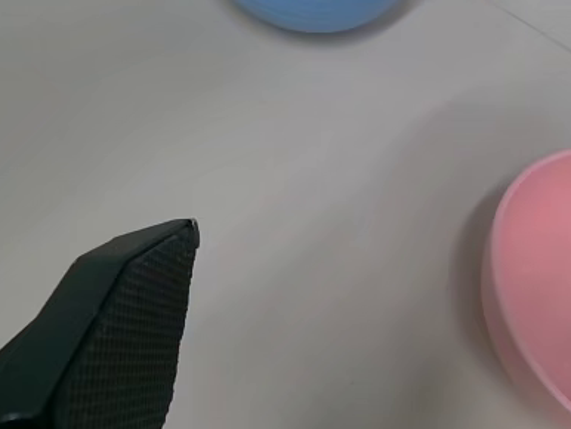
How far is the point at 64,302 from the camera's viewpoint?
73 mm

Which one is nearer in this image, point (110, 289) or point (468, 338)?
point (110, 289)

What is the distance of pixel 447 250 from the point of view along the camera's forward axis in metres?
0.271

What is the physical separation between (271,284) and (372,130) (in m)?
0.102

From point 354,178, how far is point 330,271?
2.05 inches

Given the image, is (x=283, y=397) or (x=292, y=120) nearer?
(x=283, y=397)

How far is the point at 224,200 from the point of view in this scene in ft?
0.889

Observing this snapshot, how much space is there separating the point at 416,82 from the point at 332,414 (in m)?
0.189

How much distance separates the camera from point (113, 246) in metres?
0.086

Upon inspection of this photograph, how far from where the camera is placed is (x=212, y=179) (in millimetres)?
275

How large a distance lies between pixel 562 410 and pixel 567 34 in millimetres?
272

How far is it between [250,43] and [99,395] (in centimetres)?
27.8

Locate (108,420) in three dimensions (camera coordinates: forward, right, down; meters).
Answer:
(0.071, -0.020, 0.023)

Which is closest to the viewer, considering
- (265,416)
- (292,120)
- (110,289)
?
(110,289)

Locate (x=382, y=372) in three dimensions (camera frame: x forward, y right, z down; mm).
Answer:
(239, 39, 64)

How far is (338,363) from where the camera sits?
0.239 m

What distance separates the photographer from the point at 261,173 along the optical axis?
28.1 centimetres

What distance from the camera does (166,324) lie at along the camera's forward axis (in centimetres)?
9.1

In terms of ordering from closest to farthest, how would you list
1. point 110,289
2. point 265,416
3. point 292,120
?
point 110,289, point 265,416, point 292,120

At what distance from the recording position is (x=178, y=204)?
0.875ft

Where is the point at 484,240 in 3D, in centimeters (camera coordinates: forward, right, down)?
(27.6, 9.6, 1.3)
